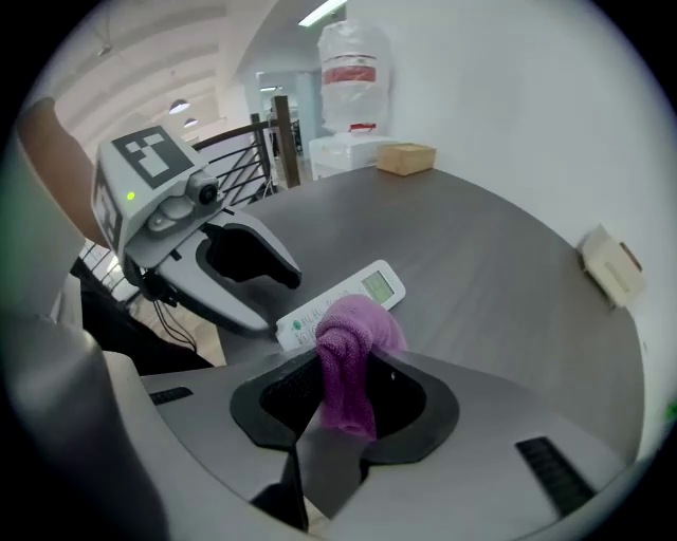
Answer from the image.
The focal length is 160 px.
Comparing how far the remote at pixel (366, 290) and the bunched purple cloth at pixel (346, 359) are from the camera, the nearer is the bunched purple cloth.
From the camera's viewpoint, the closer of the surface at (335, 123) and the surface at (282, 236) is the surface at (282, 236).
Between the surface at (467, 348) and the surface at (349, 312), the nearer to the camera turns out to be the surface at (349, 312).
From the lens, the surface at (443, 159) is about 48.8 cm away.
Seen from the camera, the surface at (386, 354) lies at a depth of 8.8 cm.
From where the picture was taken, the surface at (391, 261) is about 21.0 cm away.
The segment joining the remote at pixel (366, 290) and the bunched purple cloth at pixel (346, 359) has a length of 8.5 cm.
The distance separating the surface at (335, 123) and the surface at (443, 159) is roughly 44.3 cm.
